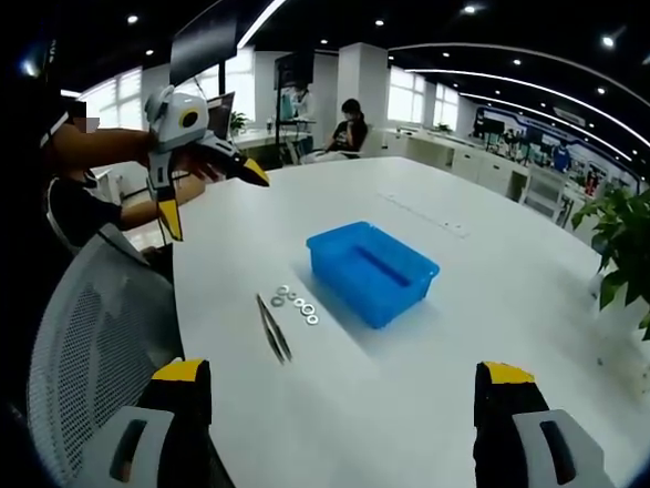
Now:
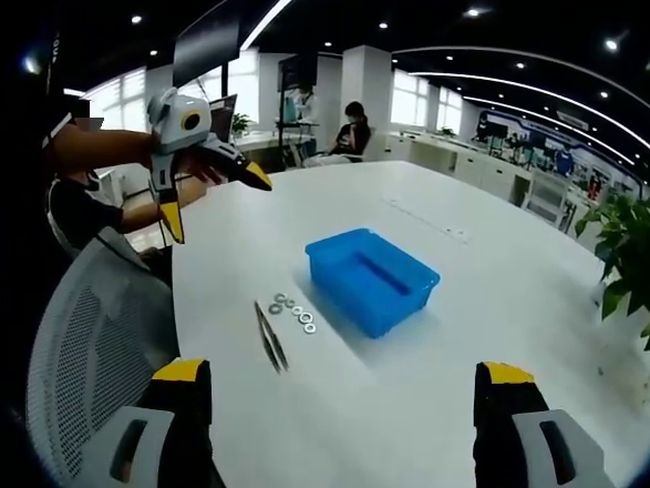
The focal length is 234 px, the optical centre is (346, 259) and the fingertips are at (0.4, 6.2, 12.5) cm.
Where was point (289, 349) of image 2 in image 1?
[292, 341]
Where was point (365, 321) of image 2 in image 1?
[367, 312]
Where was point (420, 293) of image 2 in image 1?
[419, 284]
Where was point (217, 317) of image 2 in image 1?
[219, 312]
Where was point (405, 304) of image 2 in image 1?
[406, 295]
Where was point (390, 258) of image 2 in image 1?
[390, 251]
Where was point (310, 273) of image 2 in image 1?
[311, 266]
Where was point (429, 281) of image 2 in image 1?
[428, 272]
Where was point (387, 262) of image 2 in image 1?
[387, 255]
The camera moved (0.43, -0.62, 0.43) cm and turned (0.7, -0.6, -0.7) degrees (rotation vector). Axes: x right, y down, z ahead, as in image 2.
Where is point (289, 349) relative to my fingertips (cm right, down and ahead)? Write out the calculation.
In image 1: (292, 341)
Lens distortion: small
With the camera's turn undone = (292, 341) rotated by (-0.7, 0.6, 0.7) degrees = (293, 343)
Shift in y = 343 - 349 = -6 px, too small to triangulate
Estimated depth ~ 25.8 cm
Right of the camera ~ -6.8 cm
Down from the camera ~ 10.7 cm
Offset = (right, down, depth) - fingertips = (-6.8, 10.7, 25.8) - (0.4, 6.2, 12.5) = (-7.2, 4.5, 13.3) cm
Is that point where the fingertips would close? no
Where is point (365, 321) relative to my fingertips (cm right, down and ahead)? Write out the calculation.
In image 1: (367, 312)
Lens distortion: small
With the camera's turn undone = (367, 312) rotated by (-0.7, 0.6, 0.7) degrees = (369, 315)
Shift in y = 315 - 321 = -6 px, too small to triangulate
Estimated depth ~ 27.5 cm
Right of the camera = (x - centre x) * depth / focal length = (365 - 346) * 27.5 / 234 = 2.2 cm
Down from the camera = (y - centre y) * depth / focal length = (321 - 259) * 27.5 / 234 = 7.3 cm
Offset = (right, down, depth) - fingertips = (2.2, 7.3, 27.5) - (0.4, 6.2, 12.5) = (1.8, 1.1, 15.0) cm
Is that point where the fingertips would close? no
